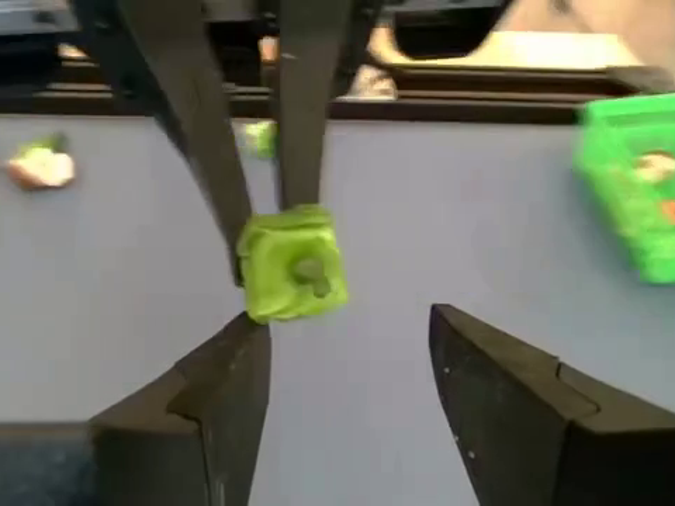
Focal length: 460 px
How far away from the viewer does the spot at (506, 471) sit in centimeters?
~7.6 cm

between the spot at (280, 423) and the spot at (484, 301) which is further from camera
the spot at (484, 301)

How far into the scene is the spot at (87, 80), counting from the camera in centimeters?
~42.3 cm

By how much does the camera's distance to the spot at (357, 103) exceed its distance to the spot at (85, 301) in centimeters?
~14.2 cm

